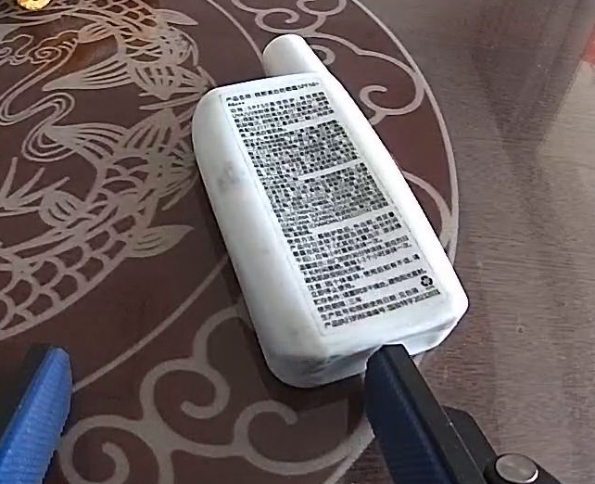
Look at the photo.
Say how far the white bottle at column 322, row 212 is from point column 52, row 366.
about 7 centimeters
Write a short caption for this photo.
White labelled bottle on a patterned surface
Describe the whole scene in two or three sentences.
A white plastic bottle with a label full of dark printed text lies on a dark reddish-brown surface decorated with pale swirling patterns. The blue and black tips of a gripper reach in from the bottom of the picture. A glossy, plainer brown area is visible on the right.
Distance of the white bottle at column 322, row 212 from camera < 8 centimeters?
nope
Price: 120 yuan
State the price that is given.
120 yuan
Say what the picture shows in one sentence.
The picture shows a white bottle with a printed label lying on a brown surface with ornate designs, with blue and black gripper fingers at the bottom.
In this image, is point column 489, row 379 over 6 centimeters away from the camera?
yep
